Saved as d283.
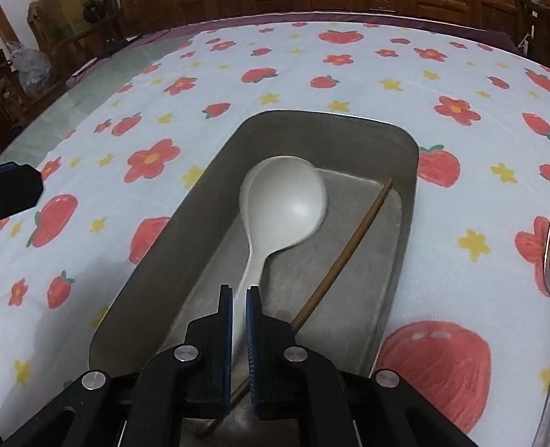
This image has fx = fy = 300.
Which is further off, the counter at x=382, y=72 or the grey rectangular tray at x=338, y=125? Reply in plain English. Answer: It's the counter.
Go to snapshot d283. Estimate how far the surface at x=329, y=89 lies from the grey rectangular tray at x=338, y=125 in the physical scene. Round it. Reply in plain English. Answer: Roughly 15 cm in a straight line.
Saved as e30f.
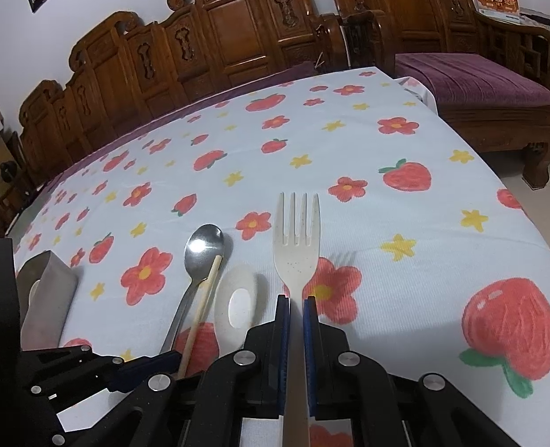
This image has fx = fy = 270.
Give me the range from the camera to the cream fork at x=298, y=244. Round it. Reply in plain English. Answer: 14 cm from the camera.
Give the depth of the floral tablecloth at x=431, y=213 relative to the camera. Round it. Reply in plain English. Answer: About 20 cm.
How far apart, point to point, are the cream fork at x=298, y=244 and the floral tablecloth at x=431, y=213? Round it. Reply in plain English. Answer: Straight line: 13 cm.
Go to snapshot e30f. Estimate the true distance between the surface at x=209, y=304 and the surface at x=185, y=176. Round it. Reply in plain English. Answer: Close to 22 cm.
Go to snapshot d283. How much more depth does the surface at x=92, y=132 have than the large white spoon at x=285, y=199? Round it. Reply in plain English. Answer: The surface at x=92, y=132 sits 19 cm further back.
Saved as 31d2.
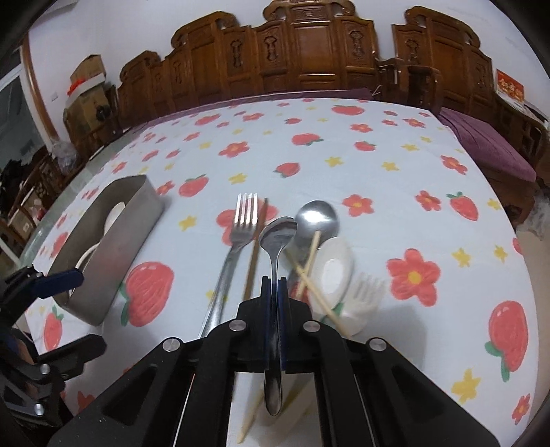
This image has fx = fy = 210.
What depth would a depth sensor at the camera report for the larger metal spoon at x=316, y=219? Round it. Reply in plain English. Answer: I'd say 19 cm.
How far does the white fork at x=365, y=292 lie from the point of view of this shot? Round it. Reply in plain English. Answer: Looks like 15 cm.
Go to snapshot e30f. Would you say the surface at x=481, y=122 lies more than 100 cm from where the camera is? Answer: no
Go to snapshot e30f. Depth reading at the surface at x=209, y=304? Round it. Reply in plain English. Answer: Estimated at 21 cm.
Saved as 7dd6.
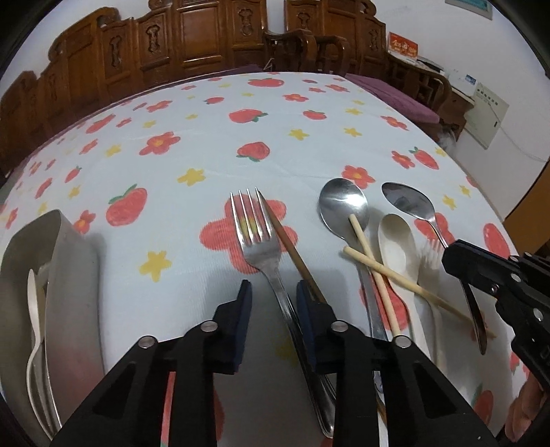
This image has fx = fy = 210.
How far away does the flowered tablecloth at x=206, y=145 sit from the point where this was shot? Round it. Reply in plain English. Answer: Approximately 22 cm.
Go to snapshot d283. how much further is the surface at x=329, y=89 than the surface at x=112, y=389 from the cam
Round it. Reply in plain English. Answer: 26 cm behind.
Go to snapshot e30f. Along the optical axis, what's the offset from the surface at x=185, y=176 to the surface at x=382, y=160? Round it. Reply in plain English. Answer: About -10 cm.
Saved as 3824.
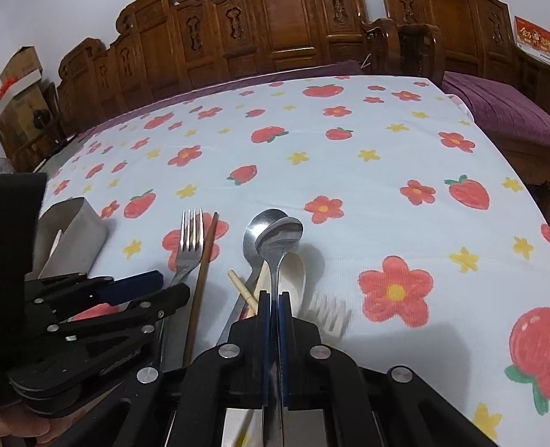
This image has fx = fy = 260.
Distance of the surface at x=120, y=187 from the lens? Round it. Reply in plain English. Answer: 35 cm or so.
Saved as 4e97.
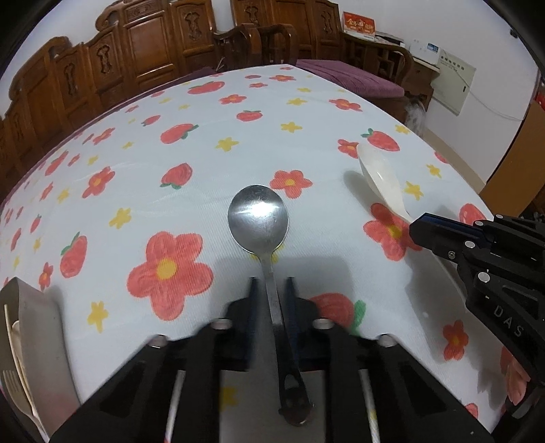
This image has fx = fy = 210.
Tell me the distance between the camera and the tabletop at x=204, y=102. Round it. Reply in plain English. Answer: Around 29 cm.
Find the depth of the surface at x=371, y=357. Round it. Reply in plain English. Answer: Looks like 6 cm.
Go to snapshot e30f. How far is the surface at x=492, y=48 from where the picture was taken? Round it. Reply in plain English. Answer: The camera is 74 cm from the surface at x=492, y=48.
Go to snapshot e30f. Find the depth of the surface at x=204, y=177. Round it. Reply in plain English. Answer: Depth: 35 cm.
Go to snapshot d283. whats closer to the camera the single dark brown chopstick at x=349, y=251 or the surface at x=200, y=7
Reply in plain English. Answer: The single dark brown chopstick at x=349, y=251 sits closer.
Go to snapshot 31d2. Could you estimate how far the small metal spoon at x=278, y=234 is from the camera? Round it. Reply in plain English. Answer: The depth is 15 cm.
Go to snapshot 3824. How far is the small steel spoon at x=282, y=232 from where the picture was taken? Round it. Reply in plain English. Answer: The camera is 15 cm from the small steel spoon at x=282, y=232.
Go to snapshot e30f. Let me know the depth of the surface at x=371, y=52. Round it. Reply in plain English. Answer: I'd say 68 cm.
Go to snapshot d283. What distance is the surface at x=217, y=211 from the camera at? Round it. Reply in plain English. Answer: The camera is 19 cm from the surface at x=217, y=211.
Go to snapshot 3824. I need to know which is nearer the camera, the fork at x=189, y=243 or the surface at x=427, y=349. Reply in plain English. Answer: The surface at x=427, y=349 is in front.
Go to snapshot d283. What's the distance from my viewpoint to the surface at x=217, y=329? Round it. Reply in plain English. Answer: Depth: 9 cm.
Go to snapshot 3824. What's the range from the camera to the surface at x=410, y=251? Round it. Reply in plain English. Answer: 18 cm from the camera.
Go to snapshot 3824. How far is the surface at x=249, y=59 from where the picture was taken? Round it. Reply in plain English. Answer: Estimated at 106 cm.
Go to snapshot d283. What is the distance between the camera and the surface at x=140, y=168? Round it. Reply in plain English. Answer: Its depth is about 29 cm.
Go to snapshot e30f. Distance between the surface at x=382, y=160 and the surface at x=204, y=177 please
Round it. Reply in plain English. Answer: approx 22 cm
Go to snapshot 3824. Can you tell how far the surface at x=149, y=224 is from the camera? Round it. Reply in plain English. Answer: Its depth is about 27 cm.
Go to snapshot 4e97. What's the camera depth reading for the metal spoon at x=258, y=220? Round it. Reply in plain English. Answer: The metal spoon at x=258, y=220 sits about 14 cm away.
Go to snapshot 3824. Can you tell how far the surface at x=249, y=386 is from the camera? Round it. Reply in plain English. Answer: Looks like 7 cm.
